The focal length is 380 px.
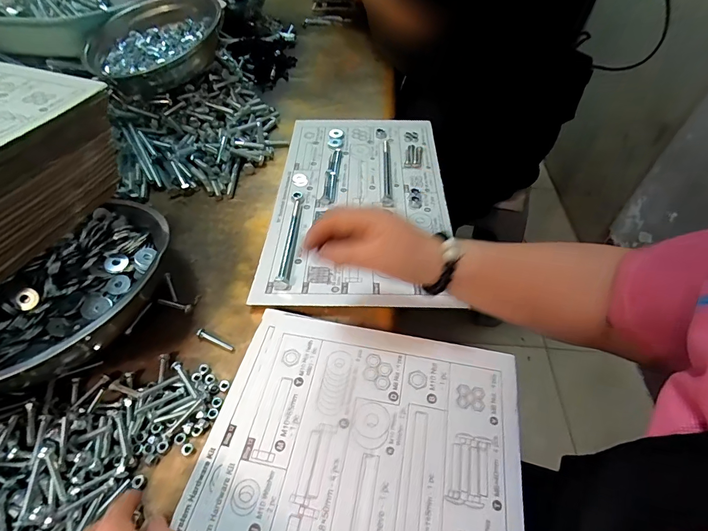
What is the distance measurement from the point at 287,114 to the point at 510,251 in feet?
1.761

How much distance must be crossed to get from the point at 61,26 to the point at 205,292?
0.522 m

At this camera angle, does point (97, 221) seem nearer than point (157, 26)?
Yes

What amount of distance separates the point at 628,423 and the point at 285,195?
1105 mm

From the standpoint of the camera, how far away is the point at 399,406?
0.337 metres

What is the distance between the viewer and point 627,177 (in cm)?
123.8

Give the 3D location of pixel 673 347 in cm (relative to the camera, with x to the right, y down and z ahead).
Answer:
(22.8, 5.8, 27.1)

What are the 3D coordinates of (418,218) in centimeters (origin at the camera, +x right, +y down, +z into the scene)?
(8.7, -6.3, 51.0)

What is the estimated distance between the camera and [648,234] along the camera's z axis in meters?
1.215

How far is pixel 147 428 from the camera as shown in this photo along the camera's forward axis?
331mm

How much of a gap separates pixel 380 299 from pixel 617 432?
3.353ft

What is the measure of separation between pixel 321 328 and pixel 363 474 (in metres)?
0.137

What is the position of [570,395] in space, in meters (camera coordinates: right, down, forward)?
(0.618, 0.372, 1.085)

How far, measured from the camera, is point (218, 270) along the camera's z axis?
45.7 centimetres

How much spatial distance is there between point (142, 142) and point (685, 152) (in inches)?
53.56

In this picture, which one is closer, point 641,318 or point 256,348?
point 641,318

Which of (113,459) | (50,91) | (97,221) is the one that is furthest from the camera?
(97,221)

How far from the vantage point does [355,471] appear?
12.09 inches

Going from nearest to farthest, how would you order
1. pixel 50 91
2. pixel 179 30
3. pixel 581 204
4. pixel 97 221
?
pixel 50 91 → pixel 97 221 → pixel 179 30 → pixel 581 204

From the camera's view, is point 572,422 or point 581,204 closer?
point 572,422

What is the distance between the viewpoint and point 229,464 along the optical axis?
31.3cm

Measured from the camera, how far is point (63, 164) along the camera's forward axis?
37.4cm

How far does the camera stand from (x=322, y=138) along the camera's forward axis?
63.8cm
